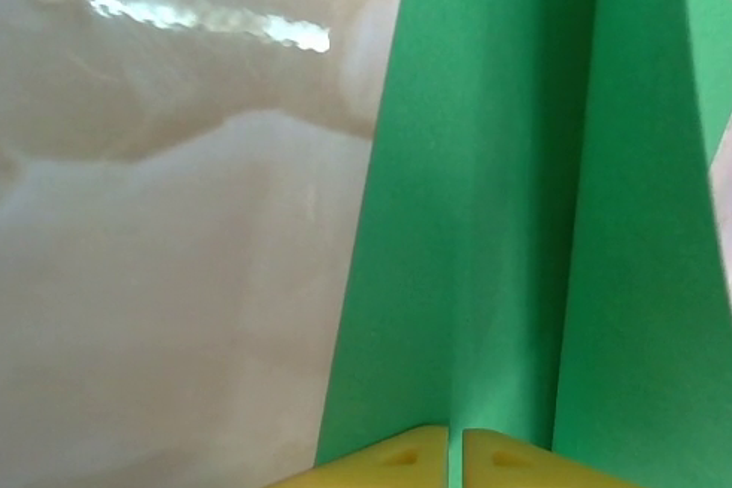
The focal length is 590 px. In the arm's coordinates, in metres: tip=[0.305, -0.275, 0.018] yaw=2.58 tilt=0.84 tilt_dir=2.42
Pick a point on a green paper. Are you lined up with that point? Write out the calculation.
Green paper: pixel (655, 403)
Going straight down, the gripper lands at: (436, 440)
Offset right in the picture ≈ 0.025 m
Offset up in the picture ≈ 0.007 m
Picture right, in the arm's axes = (cos(yaw), sin(yaw)) = (cos(2.58), sin(2.58)) = (-0.846, 0.533)
Picture up, in the arm's axes = (-sin(yaw), cos(yaw)) = (-0.533, -0.846)
Move = offset right × picture right + offset up × picture up = 0.025 × (-0.846, 0.533) + 0.007 × (-0.533, -0.846) = (-0.025, 0.007) m
Goal = tip + move = (0.305, -0.275) + (-0.025, 0.007) = (0.280, -0.268) m
Length of the move = √((-0.025)² + 0.007²) = 0.026 m
Lined up (within 0.02 m)? 0.026 ≥ 0.02, so no
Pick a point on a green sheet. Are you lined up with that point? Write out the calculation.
Green sheet: pixel (455, 299)
Going straight down, the gripper lands at: (436, 440)
Offset right in the picture ≈ 0.004 m
Offset up in the picture ≈ 0.027 m
Picture right, in the arm's axes = (cos(yaw), sin(yaw)) = (cos(2.58), sin(2.58)) = (-0.846, 0.533)
Picture up, in the arm's axes = (-sin(yaw), cos(yaw)) = (-0.533, -0.846)
Move = offset right × picture right + offset up × picture up = 0.004 × (-0.846, 0.533) + 0.027 × (-0.533, -0.846) = (-0.018, -0.021) m
Goal = tip + move = (0.305, -0.275) + (-0.018, -0.021) = (0.287, -0.296) m
Length of the move = √((-0.018)² + (-0.021)²) = 0.028 m
Lined up (within 0.02 m)? 0.028 ≥ 0.02, so no
